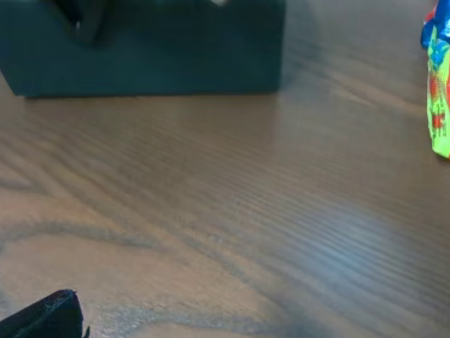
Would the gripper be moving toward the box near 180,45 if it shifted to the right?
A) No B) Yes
A

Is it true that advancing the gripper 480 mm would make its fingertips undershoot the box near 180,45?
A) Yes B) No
B

